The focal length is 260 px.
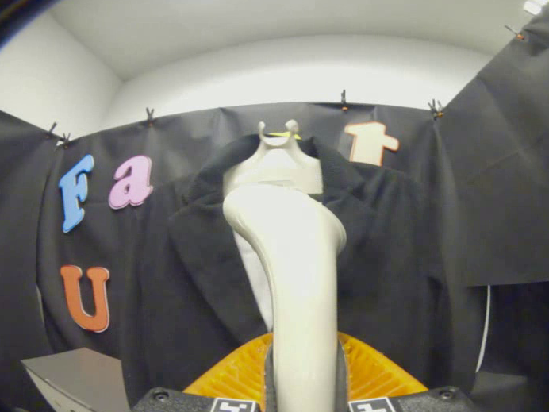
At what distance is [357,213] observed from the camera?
0.890ft

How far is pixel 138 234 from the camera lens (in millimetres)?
329

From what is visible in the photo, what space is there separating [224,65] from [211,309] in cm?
128.7

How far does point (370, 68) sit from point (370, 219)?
1.102m

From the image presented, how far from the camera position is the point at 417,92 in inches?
35.90

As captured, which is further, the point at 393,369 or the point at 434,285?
the point at 434,285

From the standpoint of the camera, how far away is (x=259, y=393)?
0.233 feet

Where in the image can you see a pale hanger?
[277,163]

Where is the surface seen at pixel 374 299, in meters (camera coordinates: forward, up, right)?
(0.236, -0.112, 0.104)

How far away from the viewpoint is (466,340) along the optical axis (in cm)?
50.8

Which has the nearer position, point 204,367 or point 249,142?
point 204,367

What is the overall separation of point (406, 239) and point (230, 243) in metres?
0.204

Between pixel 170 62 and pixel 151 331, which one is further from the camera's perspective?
pixel 170 62

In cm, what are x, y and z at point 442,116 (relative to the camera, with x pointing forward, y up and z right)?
(76.4, 41.8, 61.7)

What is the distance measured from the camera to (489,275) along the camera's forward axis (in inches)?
19.39

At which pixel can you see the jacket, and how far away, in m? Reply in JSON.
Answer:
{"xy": [397, 258], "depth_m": 0.256}

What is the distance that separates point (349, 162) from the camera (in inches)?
13.32

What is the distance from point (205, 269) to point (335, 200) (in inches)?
6.70

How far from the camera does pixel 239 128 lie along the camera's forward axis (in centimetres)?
89.8
